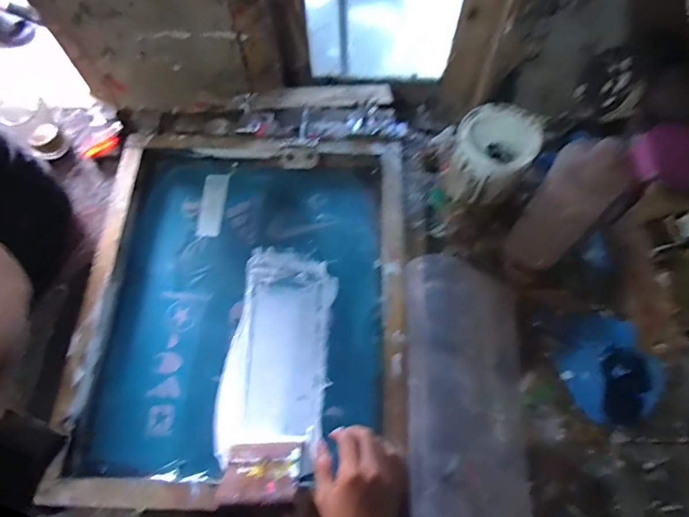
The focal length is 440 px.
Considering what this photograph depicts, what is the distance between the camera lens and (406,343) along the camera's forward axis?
58.7 cm

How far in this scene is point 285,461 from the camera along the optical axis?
531 mm

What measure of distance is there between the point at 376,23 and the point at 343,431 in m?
1.87

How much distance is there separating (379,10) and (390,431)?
1844 millimetres

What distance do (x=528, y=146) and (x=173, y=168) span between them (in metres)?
0.56

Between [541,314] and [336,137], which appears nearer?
[541,314]

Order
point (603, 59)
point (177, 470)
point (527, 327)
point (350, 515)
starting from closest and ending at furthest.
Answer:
point (350, 515) < point (177, 470) < point (527, 327) < point (603, 59)

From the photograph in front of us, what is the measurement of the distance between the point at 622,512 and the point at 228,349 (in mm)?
541

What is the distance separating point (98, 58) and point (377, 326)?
688mm

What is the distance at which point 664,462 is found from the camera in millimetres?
556

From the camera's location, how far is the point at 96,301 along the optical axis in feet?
2.05

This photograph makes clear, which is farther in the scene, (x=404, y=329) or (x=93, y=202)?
(x=93, y=202)

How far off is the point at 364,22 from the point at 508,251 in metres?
1.62

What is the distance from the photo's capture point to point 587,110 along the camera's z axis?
0.78 metres

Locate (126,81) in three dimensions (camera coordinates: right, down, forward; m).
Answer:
(-0.417, -0.338, 0.858)

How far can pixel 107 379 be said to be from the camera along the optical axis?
602 millimetres

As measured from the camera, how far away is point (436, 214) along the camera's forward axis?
730mm

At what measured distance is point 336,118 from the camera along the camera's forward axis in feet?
2.66

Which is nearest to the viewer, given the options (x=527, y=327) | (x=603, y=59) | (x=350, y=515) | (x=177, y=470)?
(x=350, y=515)

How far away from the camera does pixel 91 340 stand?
60.8 cm

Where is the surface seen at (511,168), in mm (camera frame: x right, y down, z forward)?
(225, -121, 603)

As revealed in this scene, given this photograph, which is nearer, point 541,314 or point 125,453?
point 125,453

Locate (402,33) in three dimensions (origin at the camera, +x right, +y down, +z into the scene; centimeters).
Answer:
(25.5, -98.7, 198.3)
